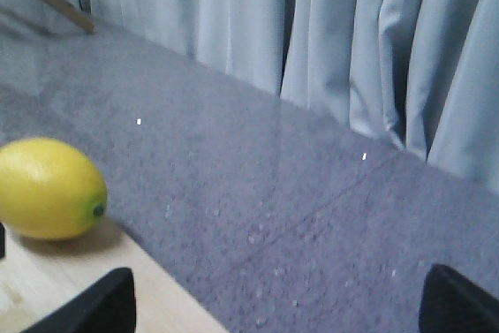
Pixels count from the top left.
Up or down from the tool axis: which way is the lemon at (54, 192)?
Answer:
down
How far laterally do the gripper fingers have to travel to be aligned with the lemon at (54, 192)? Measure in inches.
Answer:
left 5.6 in
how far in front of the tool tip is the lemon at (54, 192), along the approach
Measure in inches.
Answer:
6.0 in
